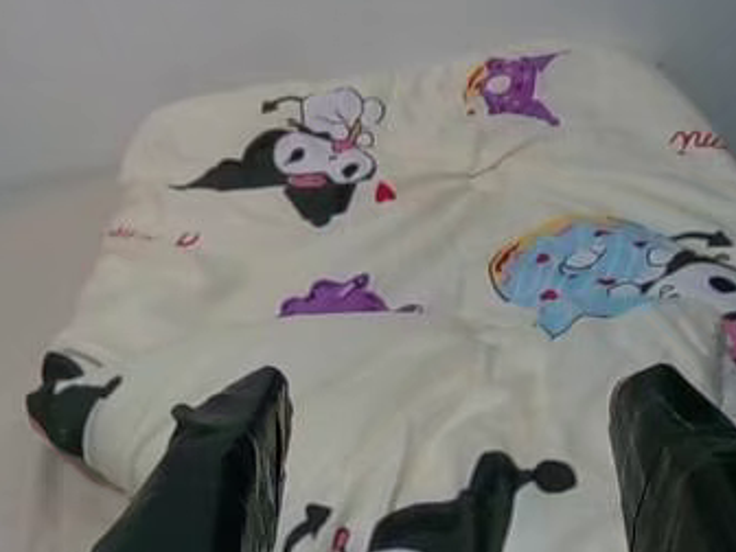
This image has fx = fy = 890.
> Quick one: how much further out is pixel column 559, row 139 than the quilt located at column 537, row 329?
Looks like 309 mm.
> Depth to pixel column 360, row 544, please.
Pixel column 360, row 544 sits about 437 mm away.
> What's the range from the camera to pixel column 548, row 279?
I'd estimate 691 mm.
